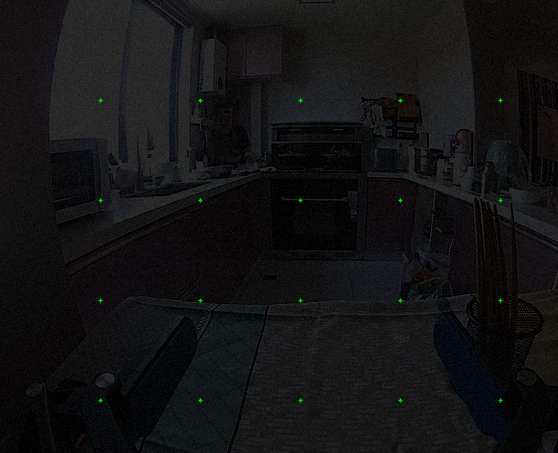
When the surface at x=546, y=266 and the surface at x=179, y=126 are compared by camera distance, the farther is the surface at x=179, y=126.
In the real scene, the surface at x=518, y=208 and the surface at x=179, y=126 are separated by 2.40 metres, point to point.
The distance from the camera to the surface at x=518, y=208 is 0.79 metres.
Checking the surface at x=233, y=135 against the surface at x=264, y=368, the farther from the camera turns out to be the surface at x=233, y=135.
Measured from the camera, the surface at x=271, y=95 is 2.84 metres away.
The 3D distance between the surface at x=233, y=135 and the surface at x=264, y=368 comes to 2.78 metres.
